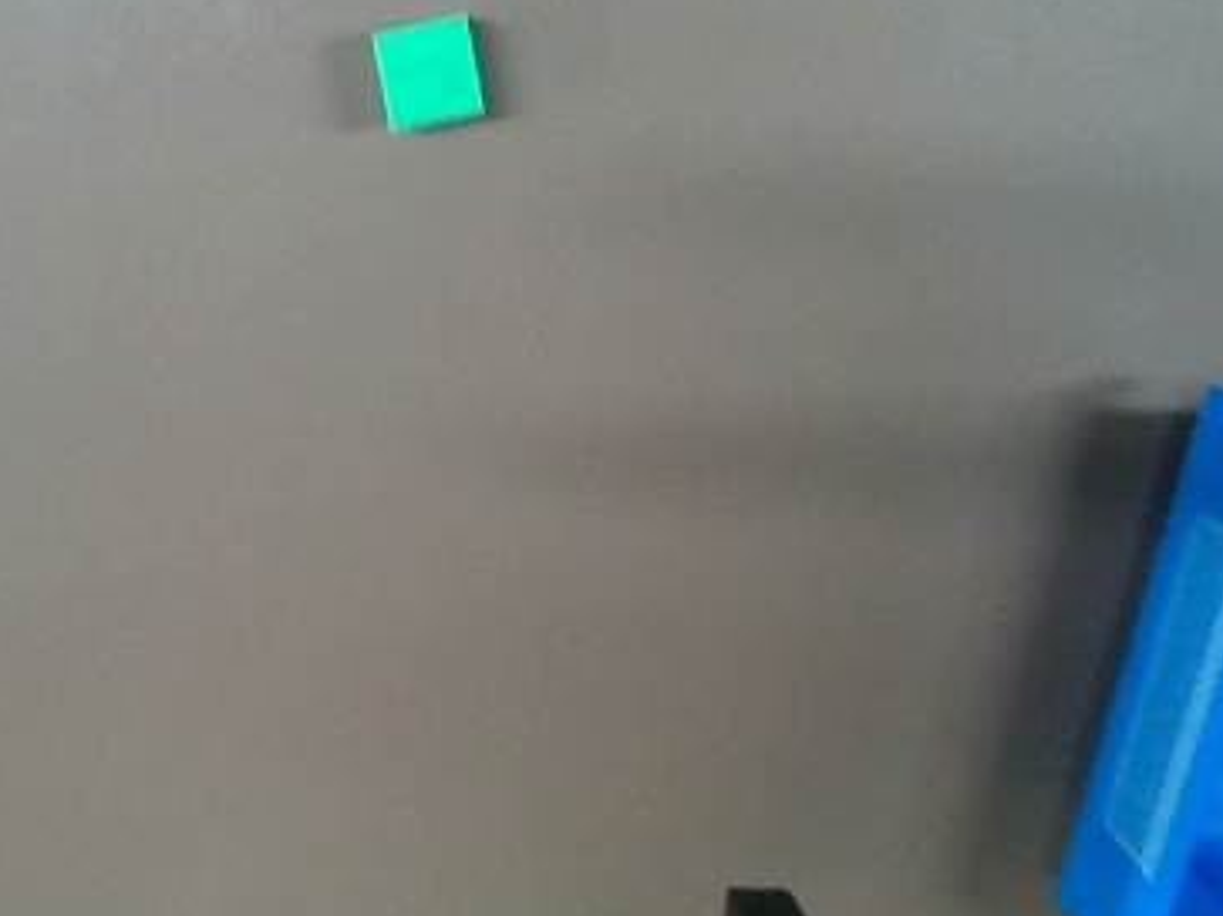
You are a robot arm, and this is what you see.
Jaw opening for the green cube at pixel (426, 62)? Roughly 3.5cm.
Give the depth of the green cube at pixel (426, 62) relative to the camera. It's roughly 47.0cm from the lens.
